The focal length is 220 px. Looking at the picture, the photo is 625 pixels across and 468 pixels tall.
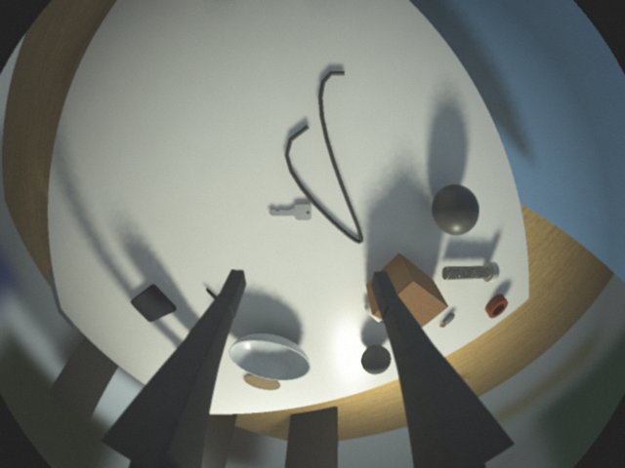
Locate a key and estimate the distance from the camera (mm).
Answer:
[295, 212], 243 mm

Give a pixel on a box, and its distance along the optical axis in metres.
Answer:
(411,291), 0.220 metres

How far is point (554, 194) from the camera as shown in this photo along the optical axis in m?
0.29

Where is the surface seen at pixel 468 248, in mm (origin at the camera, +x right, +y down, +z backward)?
(223, 20, -256)

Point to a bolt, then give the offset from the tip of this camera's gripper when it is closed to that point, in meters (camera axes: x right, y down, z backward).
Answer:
(472, 272), offset (0.229, 0.025, -0.111)

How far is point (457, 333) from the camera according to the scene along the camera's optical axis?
0.35 meters

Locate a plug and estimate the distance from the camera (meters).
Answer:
(447, 320), 0.314 meters

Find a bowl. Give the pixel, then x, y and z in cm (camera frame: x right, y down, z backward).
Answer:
[270,357], at (-8.6, 24.9, -38.5)

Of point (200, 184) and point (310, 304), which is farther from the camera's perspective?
point (310, 304)

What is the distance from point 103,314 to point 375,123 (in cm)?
83.9

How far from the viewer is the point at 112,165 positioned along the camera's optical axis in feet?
0.72

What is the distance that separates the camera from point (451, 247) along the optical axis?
10.12 inches

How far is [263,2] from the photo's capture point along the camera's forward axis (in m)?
0.13

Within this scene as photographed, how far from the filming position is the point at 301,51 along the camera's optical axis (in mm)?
164

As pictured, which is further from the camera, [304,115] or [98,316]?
[98,316]

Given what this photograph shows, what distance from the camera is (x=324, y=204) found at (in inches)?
9.47

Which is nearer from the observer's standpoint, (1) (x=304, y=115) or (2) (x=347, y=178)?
(1) (x=304, y=115)

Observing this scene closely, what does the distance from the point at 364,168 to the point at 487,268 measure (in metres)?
0.24

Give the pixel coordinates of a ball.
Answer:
(455, 210)

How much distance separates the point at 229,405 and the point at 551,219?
49.00 inches

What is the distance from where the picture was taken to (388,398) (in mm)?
1886

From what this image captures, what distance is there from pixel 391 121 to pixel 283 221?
0.539 feet

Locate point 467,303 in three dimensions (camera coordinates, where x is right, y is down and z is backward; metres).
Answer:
(0.276, 0.125, -0.307)
